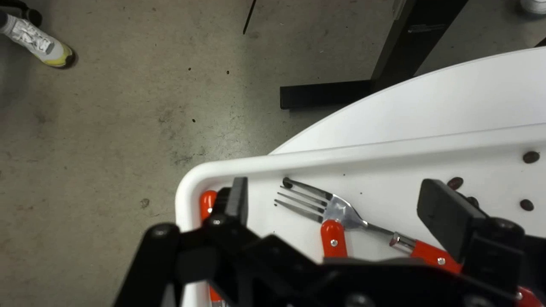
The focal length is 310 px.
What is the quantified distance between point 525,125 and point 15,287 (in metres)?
1.463

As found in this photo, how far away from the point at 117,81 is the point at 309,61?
0.704 meters

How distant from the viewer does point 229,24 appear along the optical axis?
111.8 centimetres

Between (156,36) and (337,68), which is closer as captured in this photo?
(337,68)

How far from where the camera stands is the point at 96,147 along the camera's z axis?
3.694 ft

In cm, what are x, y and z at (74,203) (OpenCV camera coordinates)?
(-69.7, 17.7, 110.5)

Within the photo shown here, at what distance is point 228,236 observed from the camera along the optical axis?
0.353 ft

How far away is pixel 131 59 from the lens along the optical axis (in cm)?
116.2

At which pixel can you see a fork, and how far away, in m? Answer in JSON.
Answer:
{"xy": [346, 213], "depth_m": 0.245}

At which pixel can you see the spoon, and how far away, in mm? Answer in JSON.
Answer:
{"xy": [333, 241], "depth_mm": 235}

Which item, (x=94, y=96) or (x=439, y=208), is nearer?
(x=439, y=208)

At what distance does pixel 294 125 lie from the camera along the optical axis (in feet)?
3.360

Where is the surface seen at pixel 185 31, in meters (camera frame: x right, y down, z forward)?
(-0.316, -0.446, 1.142)

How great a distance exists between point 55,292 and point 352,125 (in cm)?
124.6

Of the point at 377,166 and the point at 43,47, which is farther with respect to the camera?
the point at 43,47

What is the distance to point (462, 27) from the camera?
3.319 ft

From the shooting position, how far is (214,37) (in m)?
1.118

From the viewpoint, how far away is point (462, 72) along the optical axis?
0.857 ft

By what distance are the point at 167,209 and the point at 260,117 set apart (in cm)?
44.3

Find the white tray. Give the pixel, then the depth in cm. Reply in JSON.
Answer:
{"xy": [384, 152], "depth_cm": 23.2}
